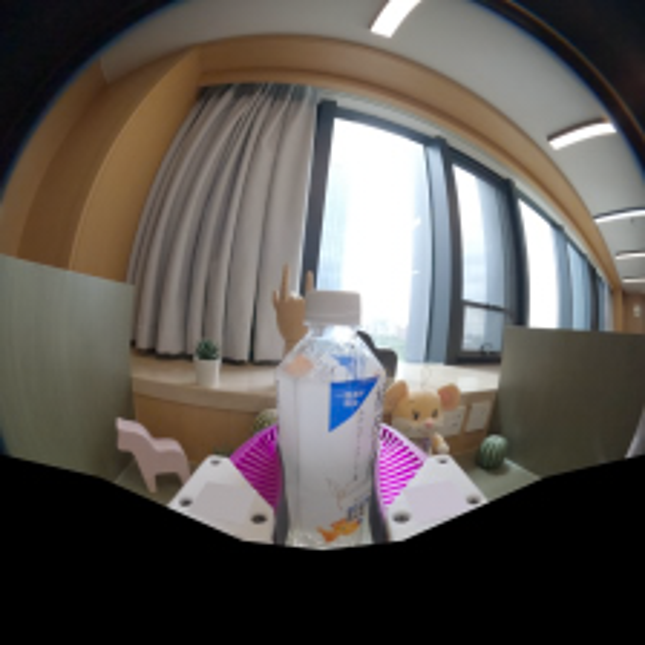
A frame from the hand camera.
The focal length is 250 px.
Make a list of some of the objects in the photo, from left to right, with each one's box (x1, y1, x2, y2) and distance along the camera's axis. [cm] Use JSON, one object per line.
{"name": "pink horse figurine", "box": [115, 418, 190, 492], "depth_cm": 32.6}
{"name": "gray curtain", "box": [127, 84, 317, 360], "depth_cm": 74.2}
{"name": "potted plant", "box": [193, 340, 222, 389], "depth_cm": 47.7}
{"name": "green striped ball", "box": [253, 409, 276, 435], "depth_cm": 42.0}
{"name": "wooden hand model", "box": [274, 265, 314, 354], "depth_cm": 58.8}
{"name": "plush mouse toy", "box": [383, 380, 461, 455], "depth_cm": 47.0}
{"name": "green striped ball", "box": [475, 435, 507, 469], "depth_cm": 47.8}

